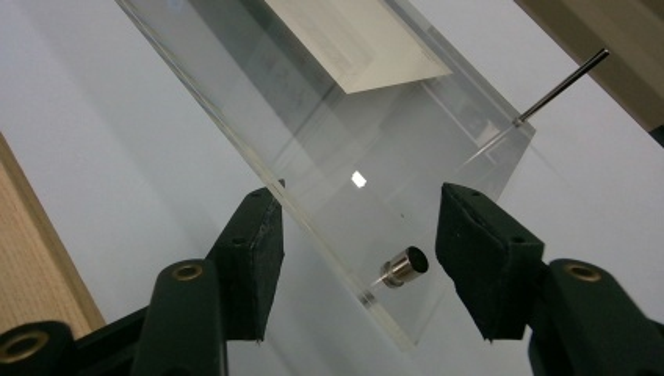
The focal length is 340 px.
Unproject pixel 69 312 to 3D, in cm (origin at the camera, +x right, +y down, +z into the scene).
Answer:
(-9.4, 4.5, 12.1)

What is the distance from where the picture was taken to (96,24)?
0.527 feet

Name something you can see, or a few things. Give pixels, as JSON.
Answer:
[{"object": "small metal stud", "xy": [403, 268]}]

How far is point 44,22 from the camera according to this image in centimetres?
15.1

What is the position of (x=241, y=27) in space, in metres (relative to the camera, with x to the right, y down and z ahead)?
(-0.052, -0.094, 0.199)

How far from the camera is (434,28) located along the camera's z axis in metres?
0.283

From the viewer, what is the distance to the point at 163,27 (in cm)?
17.8

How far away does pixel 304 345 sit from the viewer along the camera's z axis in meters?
0.141

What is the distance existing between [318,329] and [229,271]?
0.088m

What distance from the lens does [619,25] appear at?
111.0cm

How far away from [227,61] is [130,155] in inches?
2.98

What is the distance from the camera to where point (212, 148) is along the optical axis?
0.521ft

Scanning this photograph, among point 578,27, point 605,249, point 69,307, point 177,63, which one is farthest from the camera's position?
point 578,27

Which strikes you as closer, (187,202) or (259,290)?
(259,290)

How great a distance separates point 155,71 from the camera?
164 millimetres

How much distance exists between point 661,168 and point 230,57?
41.4 cm

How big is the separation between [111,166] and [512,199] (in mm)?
214

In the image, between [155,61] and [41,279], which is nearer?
[41,279]
